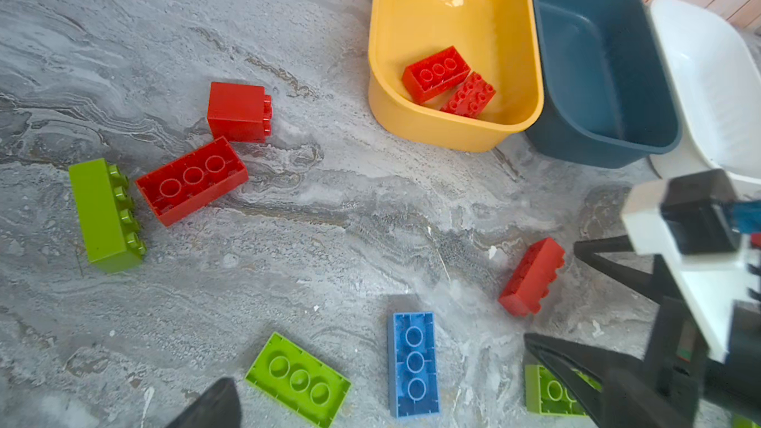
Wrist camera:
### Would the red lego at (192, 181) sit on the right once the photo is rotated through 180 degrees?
yes

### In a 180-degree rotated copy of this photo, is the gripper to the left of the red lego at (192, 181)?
yes

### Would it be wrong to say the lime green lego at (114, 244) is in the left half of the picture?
no

